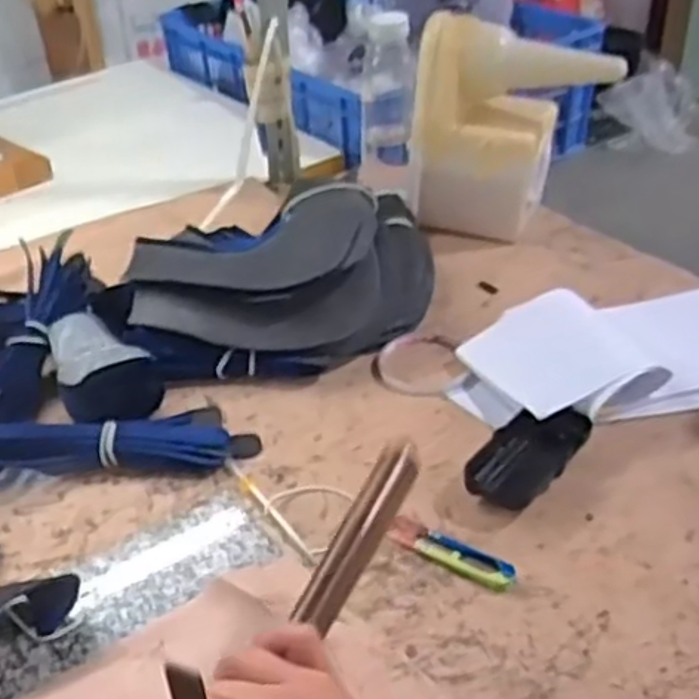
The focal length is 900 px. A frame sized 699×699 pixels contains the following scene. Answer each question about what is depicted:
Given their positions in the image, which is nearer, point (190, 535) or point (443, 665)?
point (443, 665)

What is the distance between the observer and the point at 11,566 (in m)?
0.607

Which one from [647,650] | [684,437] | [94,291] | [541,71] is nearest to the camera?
[647,650]

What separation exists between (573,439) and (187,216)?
50.1 cm

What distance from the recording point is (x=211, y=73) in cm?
138.6

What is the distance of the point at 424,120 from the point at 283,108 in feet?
0.595

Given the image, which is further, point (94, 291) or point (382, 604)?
point (94, 291)

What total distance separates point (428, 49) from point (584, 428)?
40.5 centimetres

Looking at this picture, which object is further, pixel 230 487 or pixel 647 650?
pixel 230 487

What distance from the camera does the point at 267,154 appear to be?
102.6 centimetres

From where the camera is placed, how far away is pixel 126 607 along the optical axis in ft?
1.831

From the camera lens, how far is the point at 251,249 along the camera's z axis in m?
0.793

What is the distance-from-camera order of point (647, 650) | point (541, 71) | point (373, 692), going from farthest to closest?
point (541, 71), point (647, 650), point (373, 692)

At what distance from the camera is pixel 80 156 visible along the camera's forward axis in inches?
43.33

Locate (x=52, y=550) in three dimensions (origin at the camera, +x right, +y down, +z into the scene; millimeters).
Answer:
(-212, 144, 620)

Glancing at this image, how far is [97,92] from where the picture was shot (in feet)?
4.273

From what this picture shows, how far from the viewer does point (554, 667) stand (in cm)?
55.1

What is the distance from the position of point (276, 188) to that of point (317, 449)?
43.5cm

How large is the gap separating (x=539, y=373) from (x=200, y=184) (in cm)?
45.3

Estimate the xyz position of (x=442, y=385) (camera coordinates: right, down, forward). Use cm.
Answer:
(7.6, 3.1, 76.6)

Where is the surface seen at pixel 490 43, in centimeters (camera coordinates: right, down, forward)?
(13.1, -28.8, 88.5)

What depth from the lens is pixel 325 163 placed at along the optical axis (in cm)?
112.2

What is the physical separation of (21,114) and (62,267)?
0.567 metres
